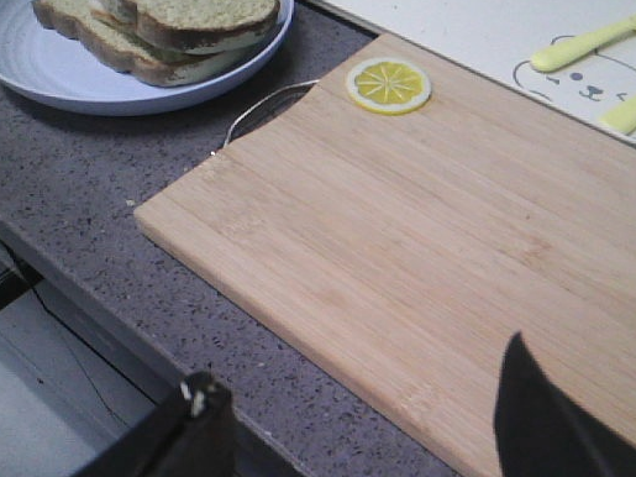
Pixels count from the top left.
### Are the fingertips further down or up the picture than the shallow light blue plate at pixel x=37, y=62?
down

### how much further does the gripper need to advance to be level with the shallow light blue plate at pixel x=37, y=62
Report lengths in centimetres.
35.5 centimetres

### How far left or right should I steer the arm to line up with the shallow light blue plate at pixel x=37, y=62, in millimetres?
left by 227 millimetres

